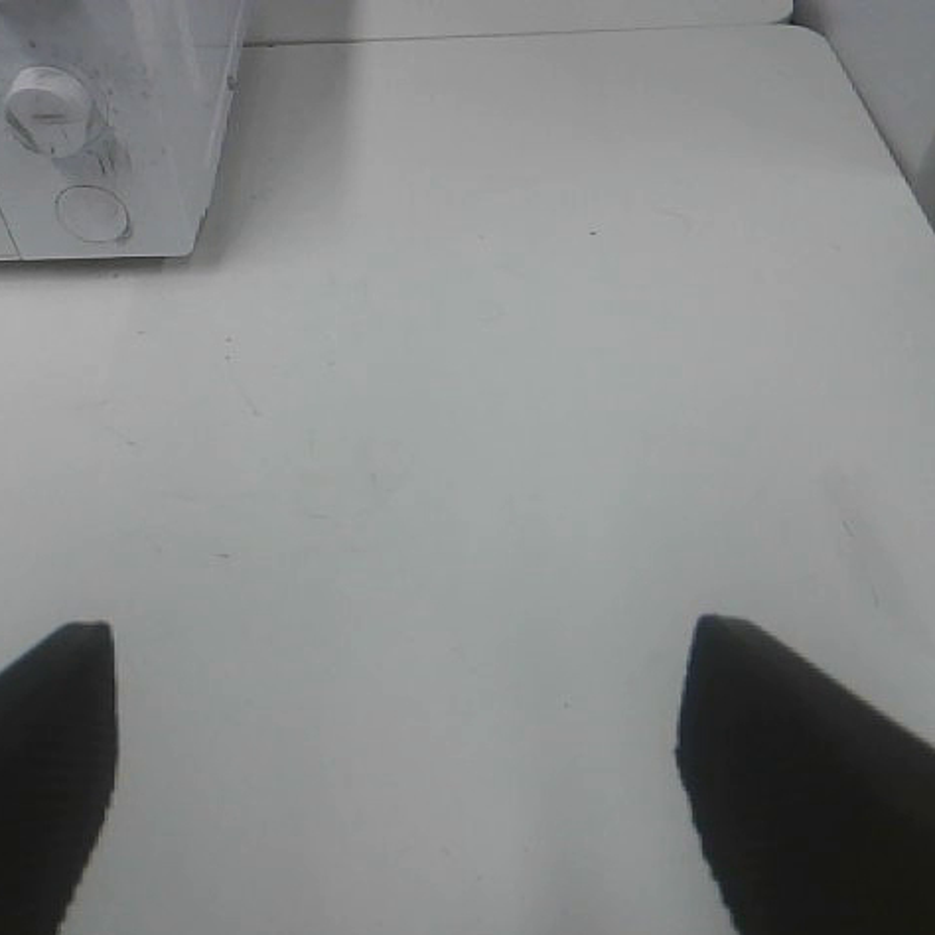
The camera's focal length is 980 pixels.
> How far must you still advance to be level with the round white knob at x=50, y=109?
36.1 centimeters
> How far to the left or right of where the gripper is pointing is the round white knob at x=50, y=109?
left 14.5 centimeters
